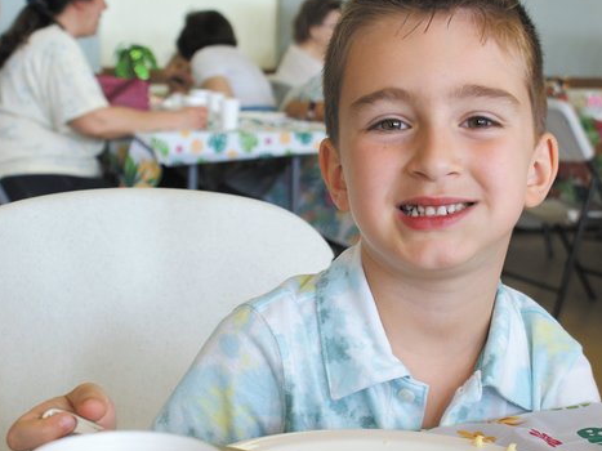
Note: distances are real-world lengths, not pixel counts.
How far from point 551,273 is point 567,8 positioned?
2695 mm

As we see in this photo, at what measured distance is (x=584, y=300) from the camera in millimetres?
4420

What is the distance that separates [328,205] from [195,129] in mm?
928

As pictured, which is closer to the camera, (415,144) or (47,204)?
(415,144)

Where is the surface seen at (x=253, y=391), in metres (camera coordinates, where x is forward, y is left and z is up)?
(0.98, 0.04, -0.15)

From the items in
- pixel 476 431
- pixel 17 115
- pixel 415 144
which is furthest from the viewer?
pixel 17 115

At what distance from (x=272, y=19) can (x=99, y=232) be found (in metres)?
5.02

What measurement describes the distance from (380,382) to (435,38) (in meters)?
0.33

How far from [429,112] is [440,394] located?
0.91 feet

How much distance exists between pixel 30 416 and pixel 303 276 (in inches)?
16.7

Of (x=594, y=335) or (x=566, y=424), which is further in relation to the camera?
(x=594, y=335)

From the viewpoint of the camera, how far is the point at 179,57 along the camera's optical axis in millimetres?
5161

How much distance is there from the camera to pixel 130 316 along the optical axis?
1.20 m

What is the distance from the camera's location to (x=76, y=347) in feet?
3.81

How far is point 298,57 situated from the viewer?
5065 millimetres

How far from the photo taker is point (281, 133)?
3336 mm

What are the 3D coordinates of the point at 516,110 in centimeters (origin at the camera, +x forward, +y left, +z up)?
(101, -21, 11)

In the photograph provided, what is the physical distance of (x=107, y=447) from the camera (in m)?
0.47

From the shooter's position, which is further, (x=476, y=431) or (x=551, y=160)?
(x=551, y=160)

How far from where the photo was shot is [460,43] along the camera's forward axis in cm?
100

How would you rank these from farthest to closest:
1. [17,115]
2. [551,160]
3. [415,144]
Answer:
[17,115], [551,160], [415,144]

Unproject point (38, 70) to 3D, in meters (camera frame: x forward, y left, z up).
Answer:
(3.23, 0.80, 0.47)

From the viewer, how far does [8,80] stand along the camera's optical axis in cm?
327
